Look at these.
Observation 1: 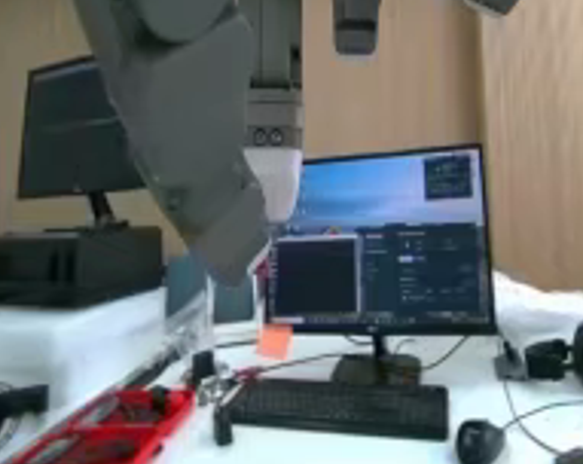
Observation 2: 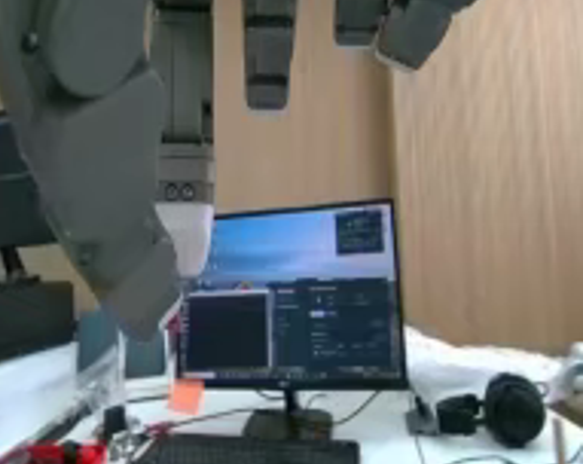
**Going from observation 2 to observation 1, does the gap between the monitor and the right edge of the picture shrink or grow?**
shrink

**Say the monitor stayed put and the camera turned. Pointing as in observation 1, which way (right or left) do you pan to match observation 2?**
right

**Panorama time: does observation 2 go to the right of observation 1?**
yes

